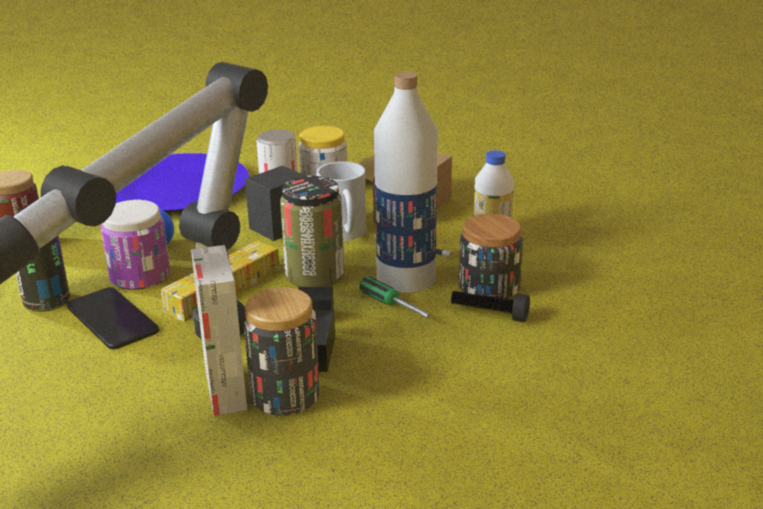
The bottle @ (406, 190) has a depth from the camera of 1.30 m.
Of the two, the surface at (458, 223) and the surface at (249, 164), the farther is the surface at (249, 164).
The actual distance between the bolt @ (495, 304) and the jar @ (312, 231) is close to 0.28 m.
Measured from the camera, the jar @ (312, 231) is 1.33 m away.
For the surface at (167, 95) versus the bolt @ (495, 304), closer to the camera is the bolt @ (495, 304).
